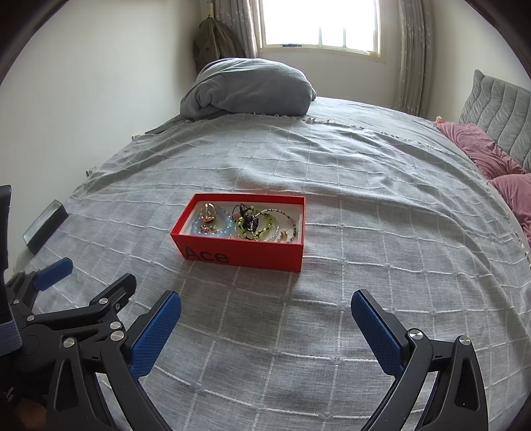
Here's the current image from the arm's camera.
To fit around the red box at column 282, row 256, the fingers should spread 11 cm.
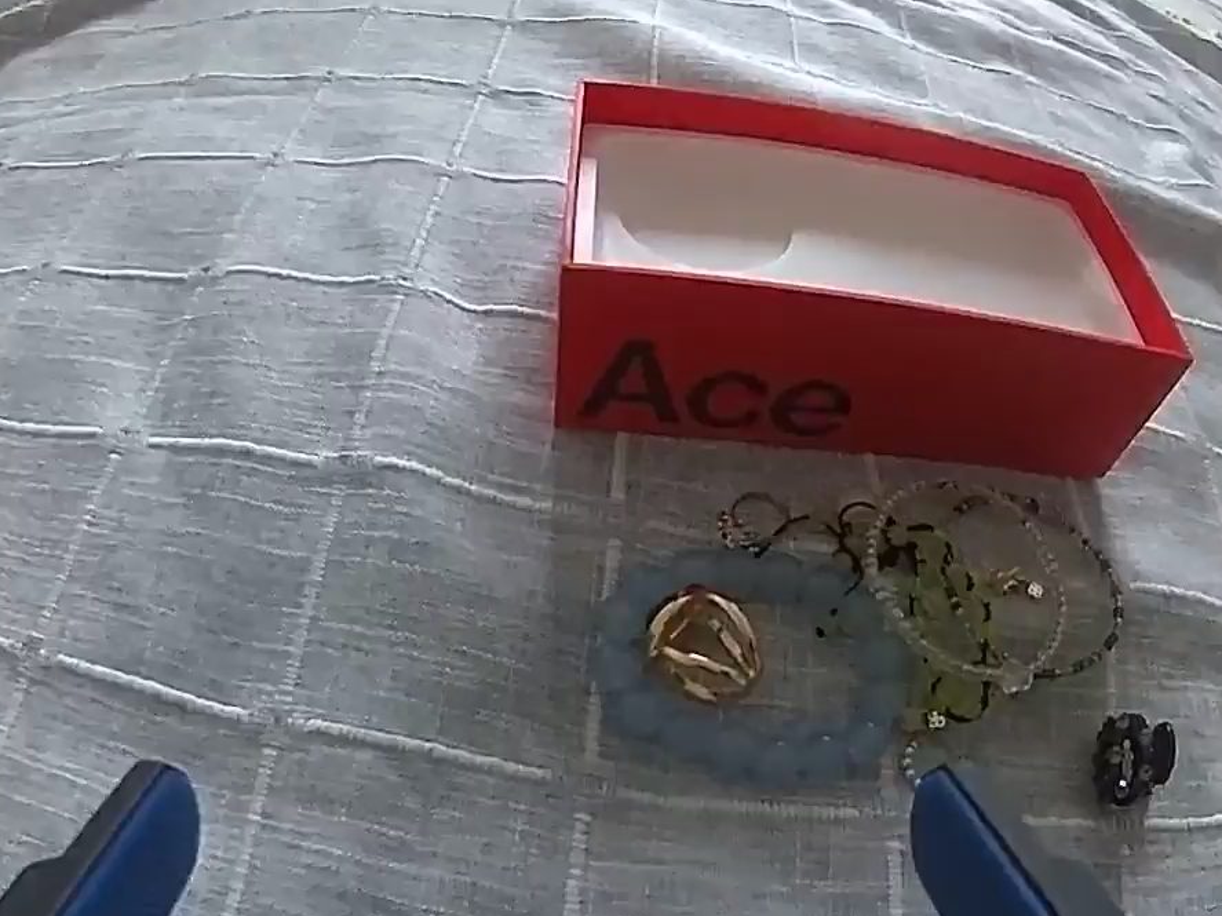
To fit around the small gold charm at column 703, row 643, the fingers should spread 3 cm.
